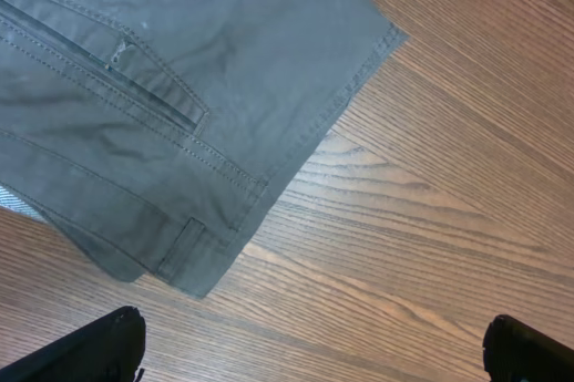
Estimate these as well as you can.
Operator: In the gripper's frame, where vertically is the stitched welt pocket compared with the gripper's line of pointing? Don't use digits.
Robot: Five centimetres up
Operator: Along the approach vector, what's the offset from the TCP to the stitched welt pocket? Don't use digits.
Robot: Sixteen centimetres
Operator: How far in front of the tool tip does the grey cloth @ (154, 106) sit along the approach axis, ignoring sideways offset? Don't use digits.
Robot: Sixteen centimetres
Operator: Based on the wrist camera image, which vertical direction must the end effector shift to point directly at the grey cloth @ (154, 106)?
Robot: Up
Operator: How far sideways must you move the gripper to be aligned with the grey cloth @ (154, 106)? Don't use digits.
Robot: Ten centimetres to the left
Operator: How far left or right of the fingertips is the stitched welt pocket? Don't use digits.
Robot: Thirteen centimetres to the left
